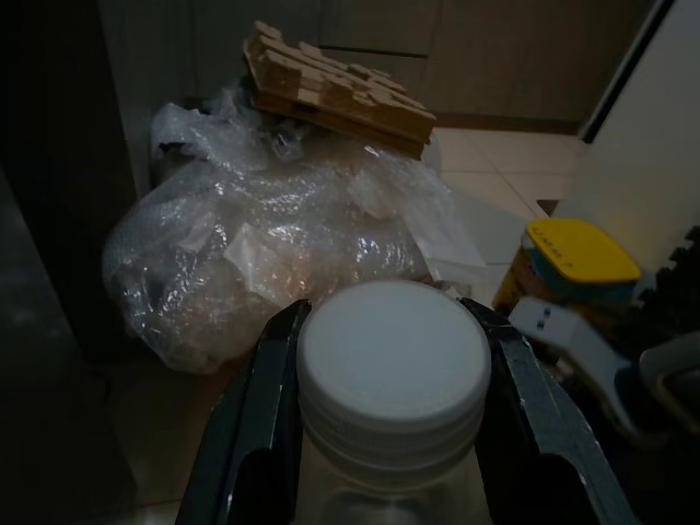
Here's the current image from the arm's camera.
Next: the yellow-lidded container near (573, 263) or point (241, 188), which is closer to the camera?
point (241, 188)
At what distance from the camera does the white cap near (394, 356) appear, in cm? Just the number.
7.6
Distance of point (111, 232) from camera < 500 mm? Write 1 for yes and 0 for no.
0
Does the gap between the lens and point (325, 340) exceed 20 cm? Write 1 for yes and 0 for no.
0
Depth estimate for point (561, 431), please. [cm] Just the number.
6.5
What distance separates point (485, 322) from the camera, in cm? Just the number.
8.6
